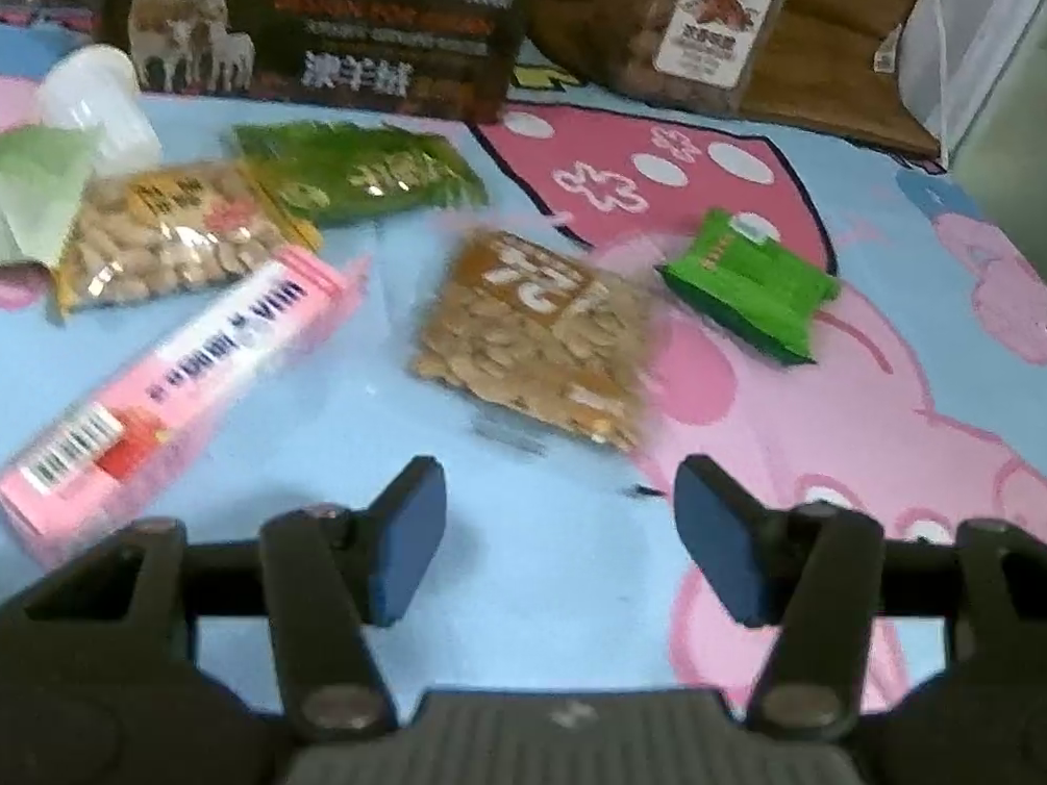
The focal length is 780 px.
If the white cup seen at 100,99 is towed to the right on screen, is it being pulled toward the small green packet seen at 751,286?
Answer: yes
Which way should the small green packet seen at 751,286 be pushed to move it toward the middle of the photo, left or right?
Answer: left
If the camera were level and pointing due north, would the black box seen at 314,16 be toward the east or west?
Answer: west
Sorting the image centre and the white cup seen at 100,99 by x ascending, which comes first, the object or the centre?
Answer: the object
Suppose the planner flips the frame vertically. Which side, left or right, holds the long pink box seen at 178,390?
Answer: left
